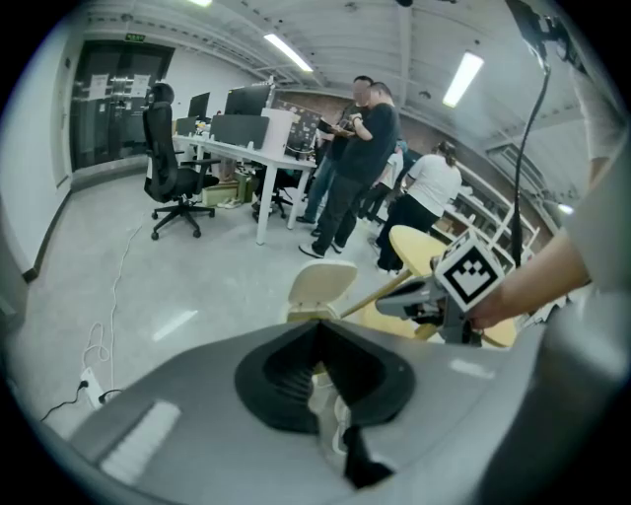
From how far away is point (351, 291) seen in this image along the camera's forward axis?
1.218m

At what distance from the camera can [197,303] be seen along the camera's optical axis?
0.693 meters

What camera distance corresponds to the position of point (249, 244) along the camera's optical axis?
4.169ft

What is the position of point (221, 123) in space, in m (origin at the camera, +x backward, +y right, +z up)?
(-0.959, -0.851, 1.083)

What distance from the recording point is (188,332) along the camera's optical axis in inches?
21.73

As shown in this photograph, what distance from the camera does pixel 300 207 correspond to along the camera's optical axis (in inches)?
95.04

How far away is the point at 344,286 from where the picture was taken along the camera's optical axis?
1.521 feet

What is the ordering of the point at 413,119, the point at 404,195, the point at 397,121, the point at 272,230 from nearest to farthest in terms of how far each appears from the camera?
the point at 397,121, the point at 404,195, the point at 272,230, the point at 413,119

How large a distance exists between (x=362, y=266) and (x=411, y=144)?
10.044 ft

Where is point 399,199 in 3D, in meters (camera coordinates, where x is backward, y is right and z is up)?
(-1.335, 0.820, 0.456)

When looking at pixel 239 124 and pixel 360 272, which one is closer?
pixel 239 124

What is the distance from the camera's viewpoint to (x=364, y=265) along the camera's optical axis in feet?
5.290

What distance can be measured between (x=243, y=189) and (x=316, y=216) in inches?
41.65

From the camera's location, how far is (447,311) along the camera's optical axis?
14.9cm

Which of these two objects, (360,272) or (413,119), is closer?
(360,272)

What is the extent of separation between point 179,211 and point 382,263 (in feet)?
6.964

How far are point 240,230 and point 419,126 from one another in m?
4.013

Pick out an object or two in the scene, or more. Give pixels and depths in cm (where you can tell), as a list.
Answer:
- office chair [173,173]
- bin lid [321,287]: 44.1 cm
